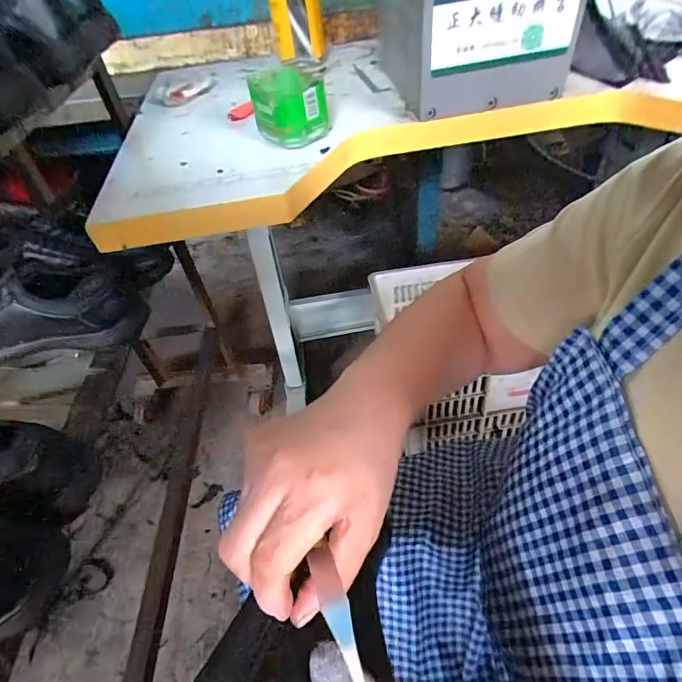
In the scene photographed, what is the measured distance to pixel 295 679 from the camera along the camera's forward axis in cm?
20.2

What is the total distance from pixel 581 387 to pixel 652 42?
0.669 meters

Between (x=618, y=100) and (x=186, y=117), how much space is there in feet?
2.039

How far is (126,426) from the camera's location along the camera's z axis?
1.165 metres

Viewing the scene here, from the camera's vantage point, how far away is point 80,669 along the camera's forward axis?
81.6cm

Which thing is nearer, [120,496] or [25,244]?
[25,244]

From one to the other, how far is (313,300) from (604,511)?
35.96 inches

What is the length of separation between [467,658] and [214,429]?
0.897 m

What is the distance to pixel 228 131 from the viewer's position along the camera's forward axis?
62.6cm

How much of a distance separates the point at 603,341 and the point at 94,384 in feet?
3.876

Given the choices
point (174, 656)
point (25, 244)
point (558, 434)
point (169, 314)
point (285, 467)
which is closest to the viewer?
point (285, 467)

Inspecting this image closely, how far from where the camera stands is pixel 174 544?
98.7 centimetres

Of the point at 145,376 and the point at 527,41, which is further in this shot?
the point at 145,376

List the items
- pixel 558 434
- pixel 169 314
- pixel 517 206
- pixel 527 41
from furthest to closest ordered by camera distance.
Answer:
1. pixel 517 206
2. pixel 169 314
3. pixel 527 41
4. pixel 558 434

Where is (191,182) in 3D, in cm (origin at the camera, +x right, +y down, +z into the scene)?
(-18.1, -19.2, 52.7)

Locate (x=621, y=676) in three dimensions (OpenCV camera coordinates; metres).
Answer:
(0.126, 0.152, 0.197)

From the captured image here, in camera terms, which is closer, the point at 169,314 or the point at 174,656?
the point at 174,656

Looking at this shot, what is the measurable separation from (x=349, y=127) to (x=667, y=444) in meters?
0.568

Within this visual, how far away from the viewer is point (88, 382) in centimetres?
111.0

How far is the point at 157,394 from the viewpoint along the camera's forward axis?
115.5 centimetres

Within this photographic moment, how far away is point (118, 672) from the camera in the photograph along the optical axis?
82.9cm

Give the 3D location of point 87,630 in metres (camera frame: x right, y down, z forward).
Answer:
(-0.499, 0.571, 0.859)

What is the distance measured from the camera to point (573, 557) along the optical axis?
9.00 inches
